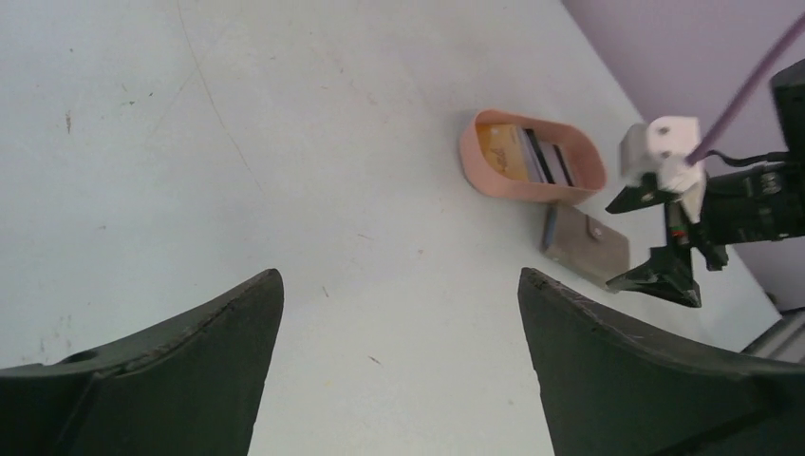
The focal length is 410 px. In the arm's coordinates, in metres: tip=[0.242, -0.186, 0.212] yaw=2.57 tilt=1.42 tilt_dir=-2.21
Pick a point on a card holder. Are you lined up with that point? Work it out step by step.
Card holder: pixel (588, 247)
Where the gripper would land if lowered straight down: (302, 375)
Gap right in the picture: about 0.295 m
Gap up in the picture: about 0.151 m
Picture right, in the arm's axes = (cos(yaw), sin(yaw)) = (cos(2.57), sin(2.57)) = (-0.841, 0.541)
Picture up, in the arm's axes = (-sin(yaw), cos(yaw)) = (-0.541, -0.841)
Move = gap right * picture right + gap up * picture up = 0.295 * (-0.841, 0.541) + 0.151 * (-0.541, -0.841) = (-0.330, 0.033) m
Target = tip + move = (0.242, -0.186) + (-0.330, 0.033) = (-0.088, -0.153) m
Distance to move = sqrt((-0.330)^2 + 0.033^2) = 0.332 m
Lined up (within 0.02 m)? 0.332 >= 0.02, so no
